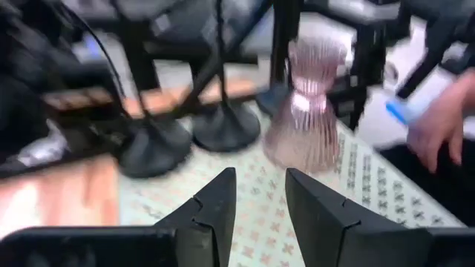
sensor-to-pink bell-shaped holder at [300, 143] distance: 19 cm
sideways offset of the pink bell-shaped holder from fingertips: right: 4 cm
